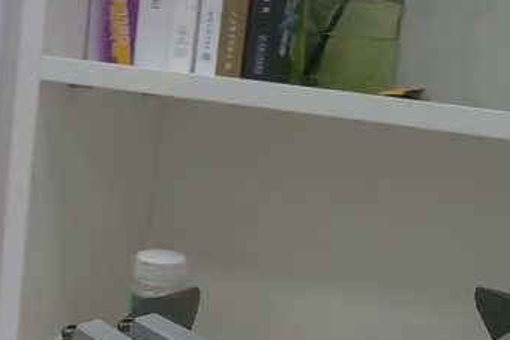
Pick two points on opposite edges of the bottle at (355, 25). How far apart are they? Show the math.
Actual size ~ 8.4 cm
Endpoints: (302, 19), (399, 31)
Apparent size = sqrt((399 - 302)**2 + (31 - 19)**2) = 98 px
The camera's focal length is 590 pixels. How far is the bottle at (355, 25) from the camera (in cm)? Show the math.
Distance = focal length * actual size / apparent size = 590 * 8.4 / 98 = 50.6 cm
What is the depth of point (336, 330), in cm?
65.1
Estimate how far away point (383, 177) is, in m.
0.634
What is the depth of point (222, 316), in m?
0.668
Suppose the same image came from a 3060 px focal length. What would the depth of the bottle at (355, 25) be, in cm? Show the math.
Distance = focal length * actual size / apparent size = 3060 * 8.4 / 98 = 262.3 cm
